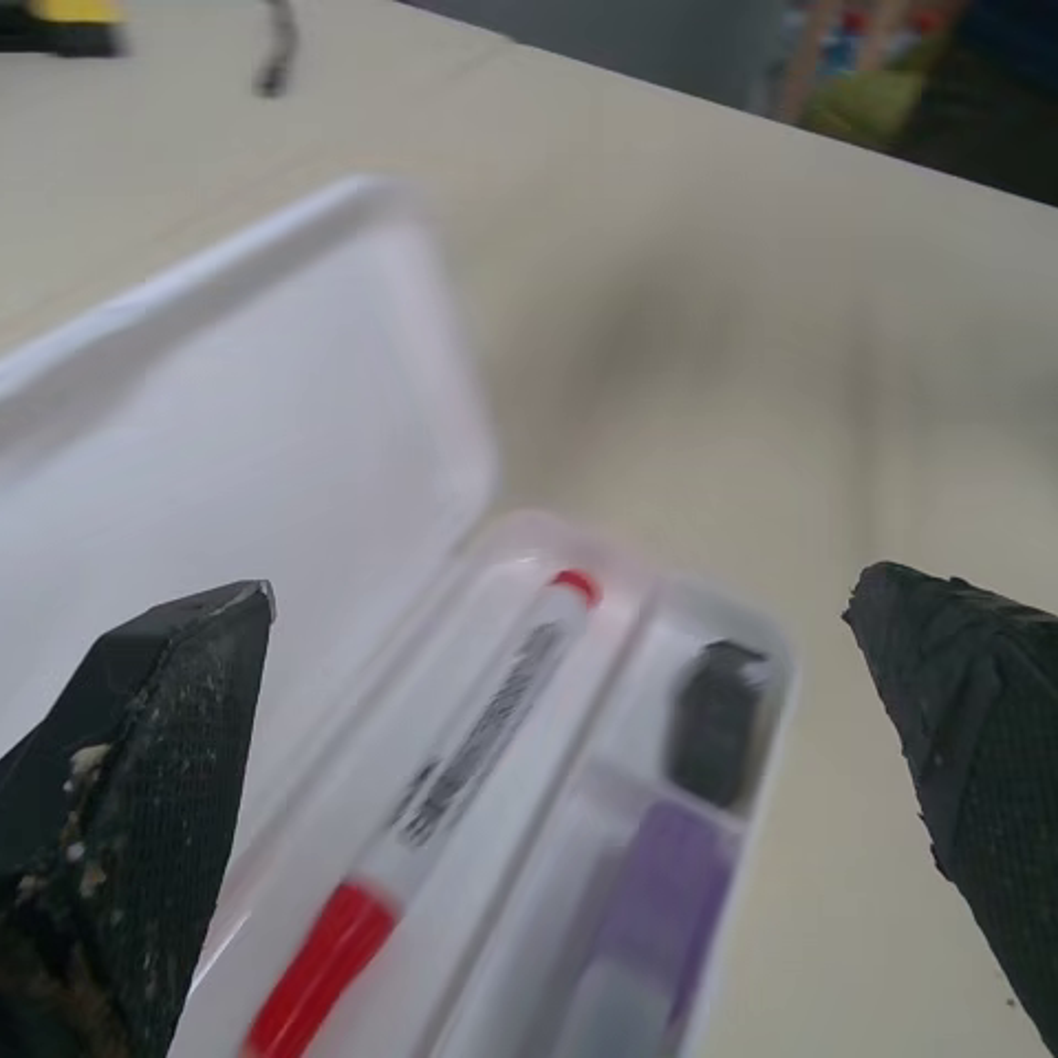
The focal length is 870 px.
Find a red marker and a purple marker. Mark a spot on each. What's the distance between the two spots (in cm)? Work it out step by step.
Red marker: at (382, 882), depth ≈ 17.2 cm
Purple marker: at (653, 931), depth ≈ 16.0 cm
Offset across the image ≈ 5.2 cm
Depth offset = 17.2 - 16.0 = 1.2 cm
Distance = sqrt(offset across the image^2 + depth offset^2) = sqrt(5.2^2 + 1.2^2) = 5.3 cm
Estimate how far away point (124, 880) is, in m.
0.063
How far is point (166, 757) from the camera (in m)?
0.070
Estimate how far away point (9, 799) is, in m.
0.061
